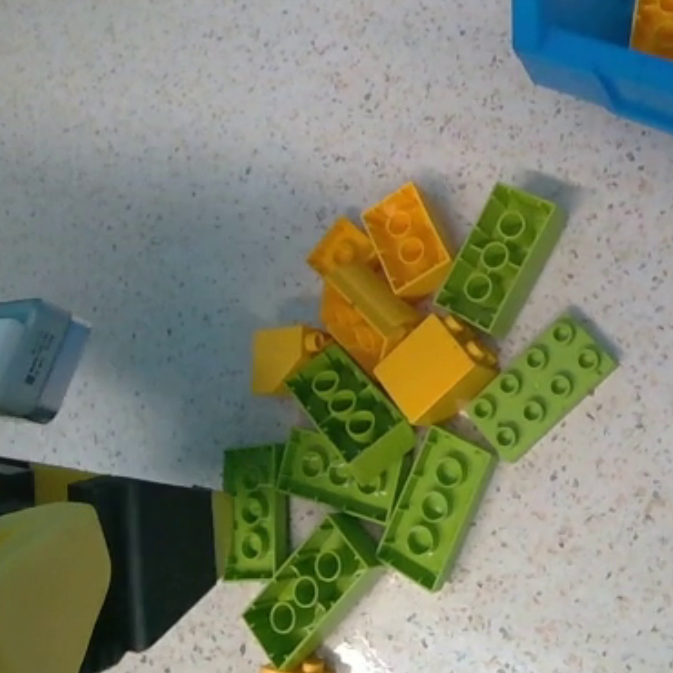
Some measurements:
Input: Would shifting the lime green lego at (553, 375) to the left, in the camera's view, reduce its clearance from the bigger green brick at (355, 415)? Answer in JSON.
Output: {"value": "yes"}
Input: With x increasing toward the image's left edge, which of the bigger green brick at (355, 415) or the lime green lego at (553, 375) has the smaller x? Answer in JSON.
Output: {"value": "the lime green lego"}
